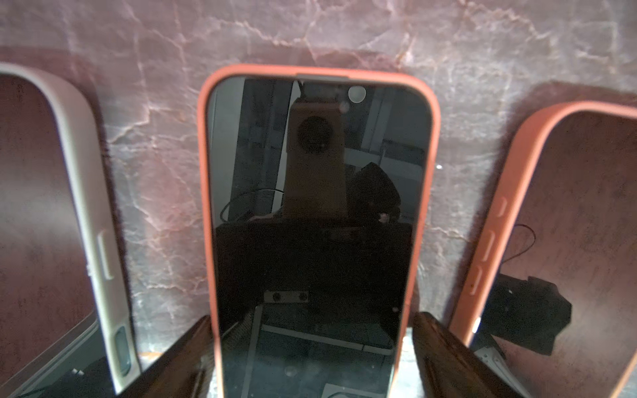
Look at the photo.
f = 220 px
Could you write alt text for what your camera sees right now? A gripper reaches toward the middle of three phone-like devices lying on a veined, marble-look surface.
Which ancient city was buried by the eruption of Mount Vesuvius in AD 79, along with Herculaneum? Pompeii was buried by that eruption.
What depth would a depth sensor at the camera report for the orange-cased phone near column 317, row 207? That's 0.079 meters.
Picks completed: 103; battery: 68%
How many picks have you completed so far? 103 picks
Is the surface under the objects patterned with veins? Yes, it has a marble-like pattern of pale veins.
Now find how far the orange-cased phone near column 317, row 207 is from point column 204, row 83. I'd say 0.055 meters.
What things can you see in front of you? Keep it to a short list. Phones, a marbled surface and dark gripper tips.
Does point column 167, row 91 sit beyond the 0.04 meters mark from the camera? yep
